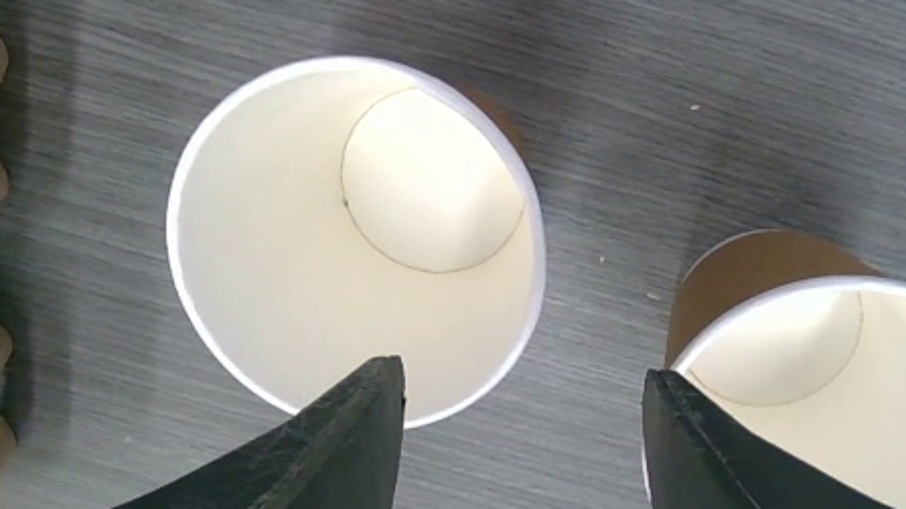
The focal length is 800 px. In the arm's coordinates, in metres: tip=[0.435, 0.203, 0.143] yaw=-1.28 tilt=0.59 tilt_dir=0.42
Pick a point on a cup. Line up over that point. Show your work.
Cup: pixel (353, 213)
Where the gripper would land: (534, 330)
Error right in the picture ~ -0.070 m
Error up in the picture ~ 0.008 m
Picture right, in the arm's axes = (cos(yaw), sin(yaw)) = (cos(-1.28), sin(-1.28)) = (0.287, -0.958)
Picture up, in the arm's axes = (-sin(yaw), cos(yaw)) = (0.958, 0.287)
Move = error right * picture right + error up * picture up = -0.070 * (0.287, -0.958) + 0.008 * (0.958, 0.287) = (-0.012, 0.069) m
New position = tip + move = (0.435, 0.203) + (-0.012, 0.069) = (0.423, 0.272) m
Distance to move = sqrt((-0.012)**2 + 0.069**2) = 0.070 m
Lined up before moving (within 0.02 m)? 0.070 >= 0.02, so no
